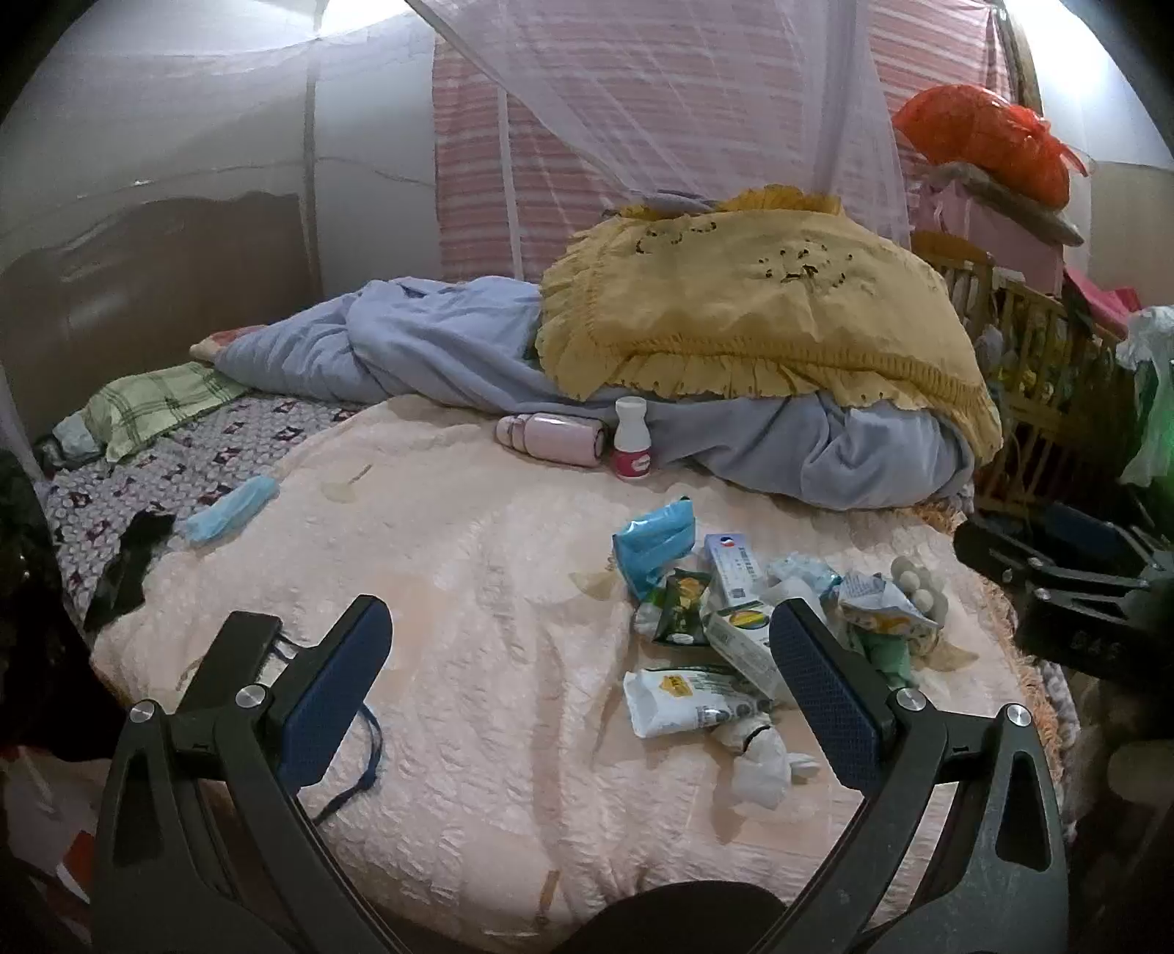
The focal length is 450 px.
Is less or more of the blue face mask found on the photo's right half than on its left half?
Less
Would someone who claims the blue face mask lies right of the image centre be mistaken?
Yes
